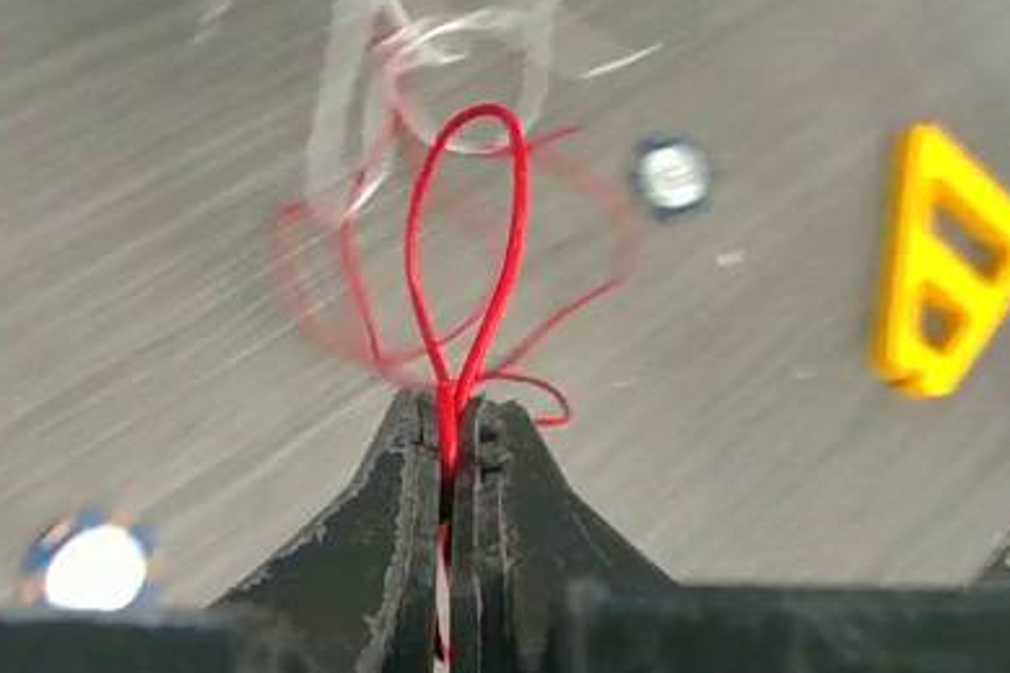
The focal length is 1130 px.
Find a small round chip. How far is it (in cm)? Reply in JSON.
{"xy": [92, 559], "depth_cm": 35.0}
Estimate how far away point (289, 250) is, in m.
0.405
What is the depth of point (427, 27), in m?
0.452
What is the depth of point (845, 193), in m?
0.539
